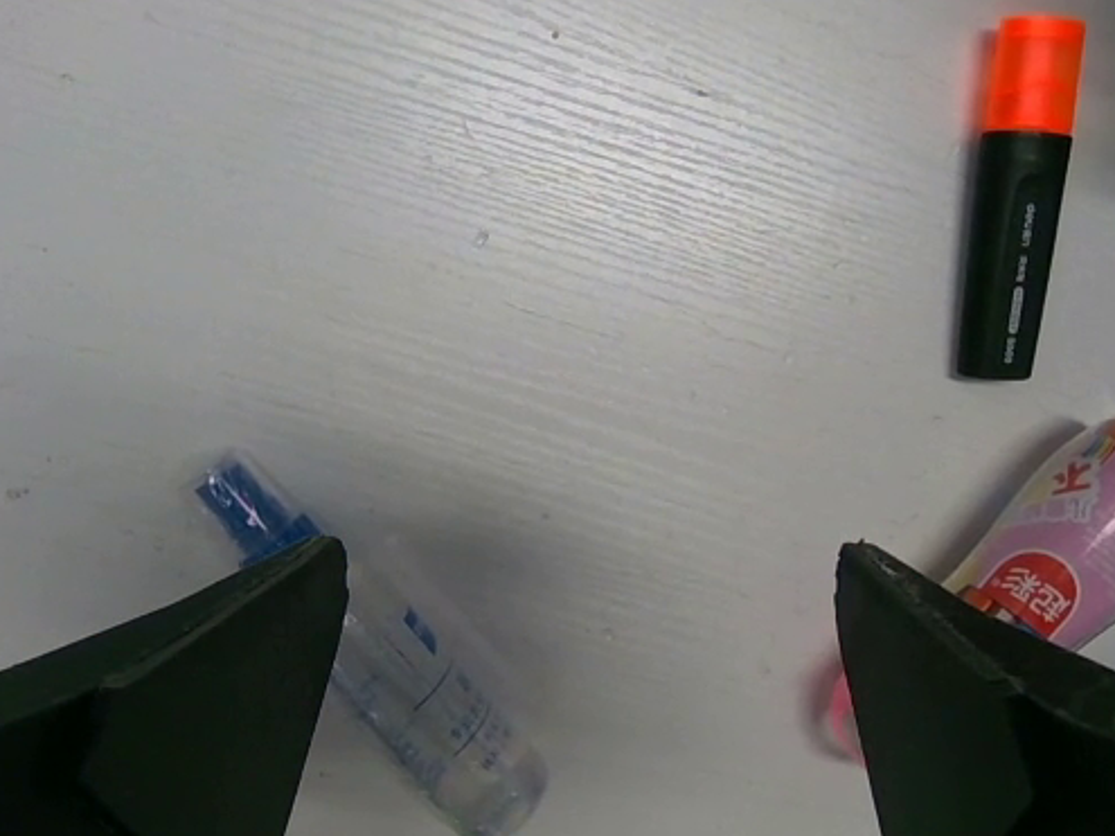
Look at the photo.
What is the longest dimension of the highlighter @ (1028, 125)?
around 104 mm
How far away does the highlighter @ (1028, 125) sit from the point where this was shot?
around 254 mm
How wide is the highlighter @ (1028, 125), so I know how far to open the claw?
around 26 mm
